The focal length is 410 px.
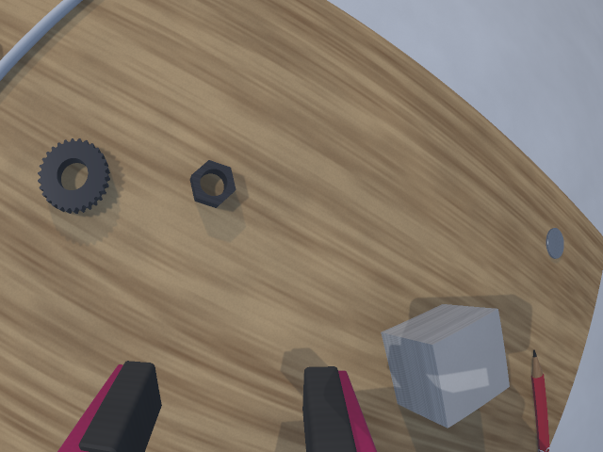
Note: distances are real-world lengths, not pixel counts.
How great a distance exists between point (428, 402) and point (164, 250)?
0.127 m

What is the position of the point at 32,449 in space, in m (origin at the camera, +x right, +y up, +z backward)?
(-0.110, -0.093, -0.124)

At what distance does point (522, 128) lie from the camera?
0.785ft

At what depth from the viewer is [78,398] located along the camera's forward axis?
0.135 m

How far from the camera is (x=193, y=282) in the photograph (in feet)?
0.513

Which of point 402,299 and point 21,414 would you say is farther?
point 402,299

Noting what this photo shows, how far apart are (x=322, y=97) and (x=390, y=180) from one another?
51 mm

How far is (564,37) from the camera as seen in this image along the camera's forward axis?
28.3cm

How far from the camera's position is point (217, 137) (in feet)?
0.543

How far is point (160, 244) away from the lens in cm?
15.3

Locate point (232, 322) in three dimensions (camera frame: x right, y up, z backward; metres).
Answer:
(-0.028, -0.039, -0.160)

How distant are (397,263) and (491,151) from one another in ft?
0.317

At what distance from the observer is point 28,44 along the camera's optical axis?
0.135m

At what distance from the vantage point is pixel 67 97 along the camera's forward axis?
14.4cm

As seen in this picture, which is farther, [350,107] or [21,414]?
[350,107]

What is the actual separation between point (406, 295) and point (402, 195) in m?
0.048
